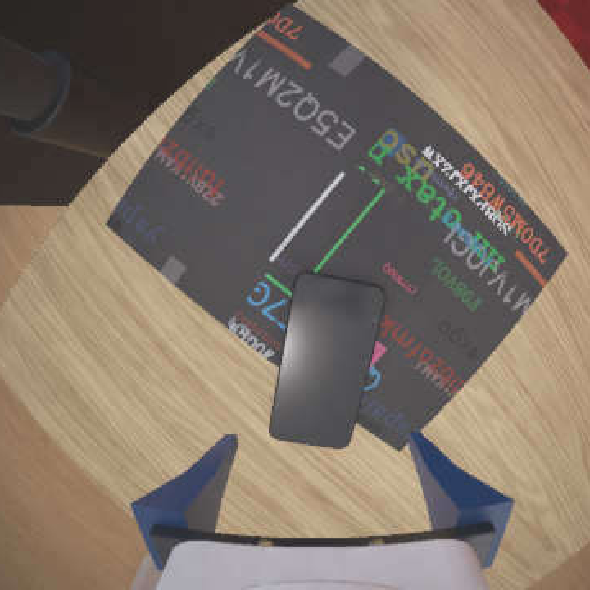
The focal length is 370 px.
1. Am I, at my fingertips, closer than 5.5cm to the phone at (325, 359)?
no
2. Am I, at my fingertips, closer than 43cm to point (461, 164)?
yes
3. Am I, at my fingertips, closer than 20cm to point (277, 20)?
no
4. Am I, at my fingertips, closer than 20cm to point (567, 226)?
no
